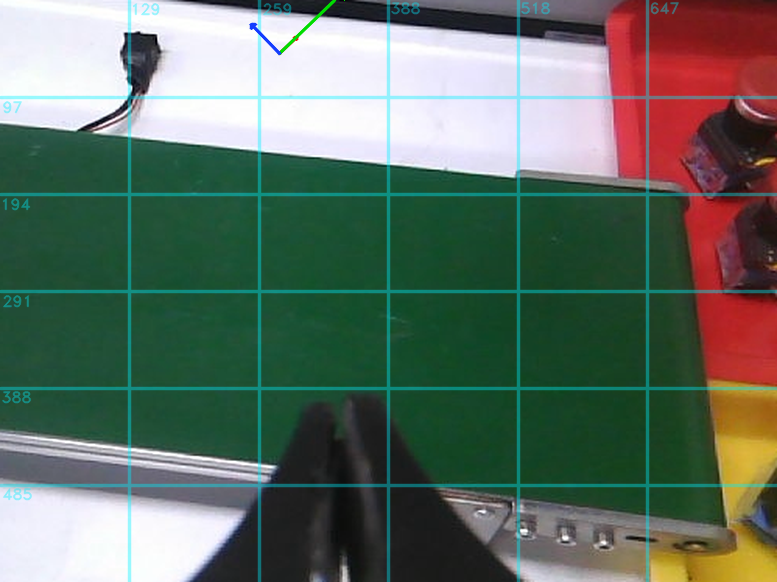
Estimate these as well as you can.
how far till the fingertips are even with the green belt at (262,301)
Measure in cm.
approximately 19.6 centimeters
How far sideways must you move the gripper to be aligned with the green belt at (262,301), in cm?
3.5 centimeters to the left
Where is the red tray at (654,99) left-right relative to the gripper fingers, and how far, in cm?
19.0 centimeters to the right
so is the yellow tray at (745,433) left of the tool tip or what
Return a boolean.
false
